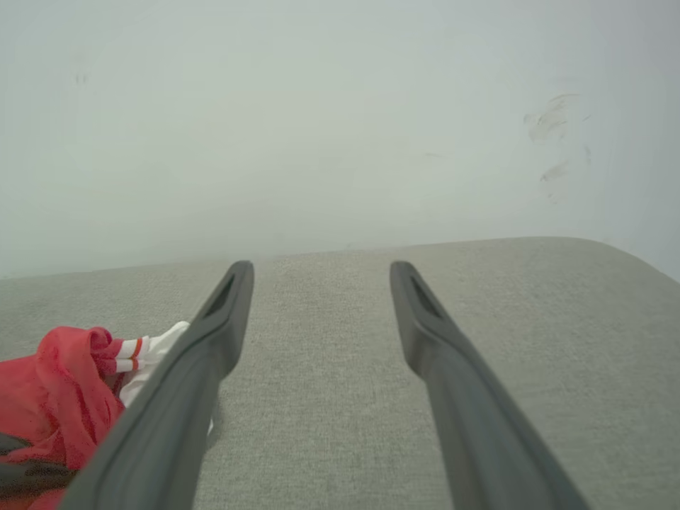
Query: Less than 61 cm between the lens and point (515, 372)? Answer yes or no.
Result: Yes
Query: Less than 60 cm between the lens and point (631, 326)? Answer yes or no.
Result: Yes
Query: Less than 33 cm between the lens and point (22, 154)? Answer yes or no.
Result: No
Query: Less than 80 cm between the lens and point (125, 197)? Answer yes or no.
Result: Yes
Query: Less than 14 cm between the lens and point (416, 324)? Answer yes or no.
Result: Yes
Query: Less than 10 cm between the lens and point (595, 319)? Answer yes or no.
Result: No
